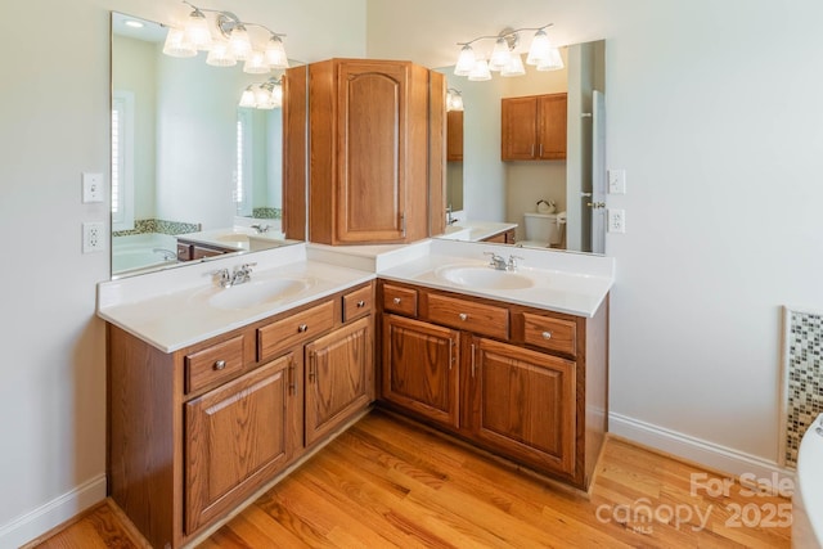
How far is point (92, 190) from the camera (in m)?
1.69
